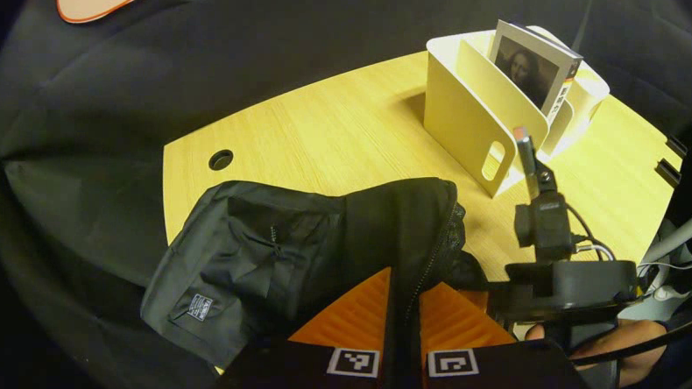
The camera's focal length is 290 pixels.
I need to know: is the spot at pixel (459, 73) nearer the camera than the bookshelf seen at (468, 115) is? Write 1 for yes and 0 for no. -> 0
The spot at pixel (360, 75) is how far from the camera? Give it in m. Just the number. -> 0.65
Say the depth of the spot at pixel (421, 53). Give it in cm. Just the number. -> 69
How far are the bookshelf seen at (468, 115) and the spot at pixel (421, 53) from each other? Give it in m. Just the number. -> 0.46
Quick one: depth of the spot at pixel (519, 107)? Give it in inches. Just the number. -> 14
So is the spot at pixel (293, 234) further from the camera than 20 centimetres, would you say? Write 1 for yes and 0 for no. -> 1
